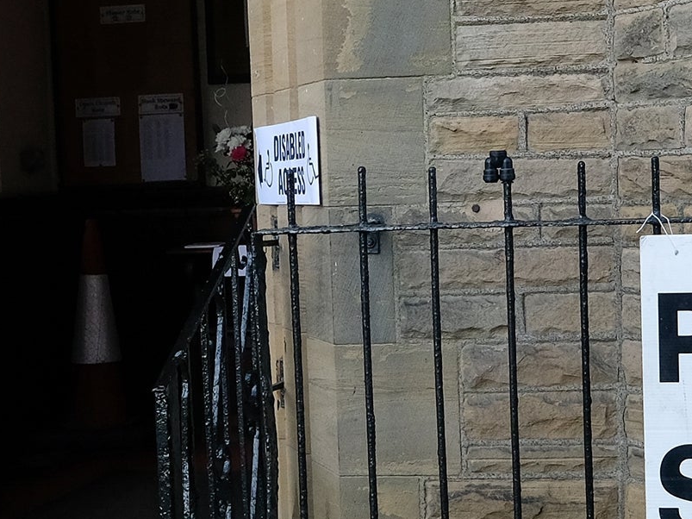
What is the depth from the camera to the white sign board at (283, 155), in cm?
437.5
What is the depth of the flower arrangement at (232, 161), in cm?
736.7
